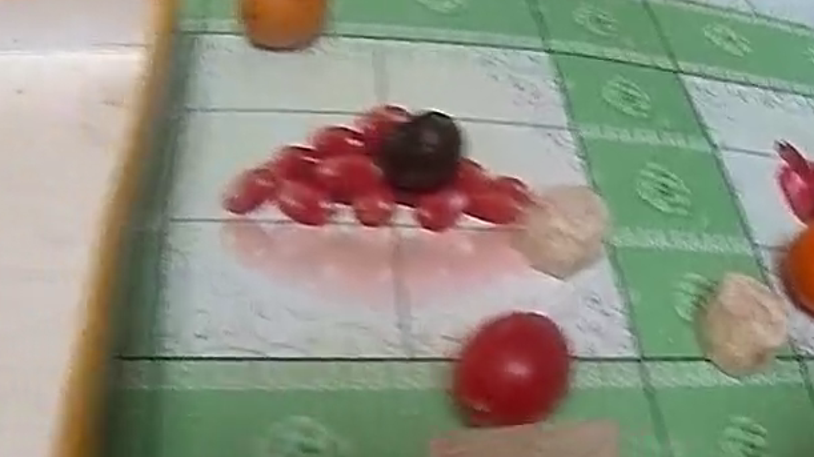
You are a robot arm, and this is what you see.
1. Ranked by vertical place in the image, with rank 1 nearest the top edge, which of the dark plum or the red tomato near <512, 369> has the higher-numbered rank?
the red tomato
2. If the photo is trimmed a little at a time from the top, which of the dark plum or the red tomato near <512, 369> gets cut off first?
the dark plum
